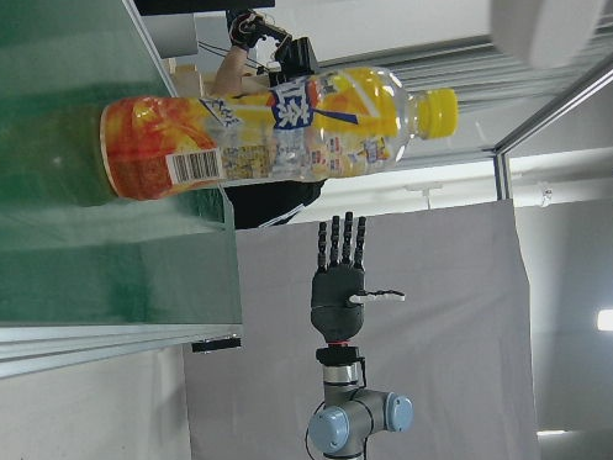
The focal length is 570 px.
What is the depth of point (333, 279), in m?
1.20
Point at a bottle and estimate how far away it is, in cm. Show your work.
Pixel: (344, 122)
Edge pixels: (102, 155), (457, 108)
Span in pixels = √((457 − 102)² + (155 − 108)²) = 358 px
Physical span ≈ 22.7 cm
Distance from the camera = focal length × physical span ÷ span in pixels = 570 × 22.7 ÷ 358 = 36.1 cm
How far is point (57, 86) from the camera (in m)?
0.28
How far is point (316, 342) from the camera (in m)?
1.57
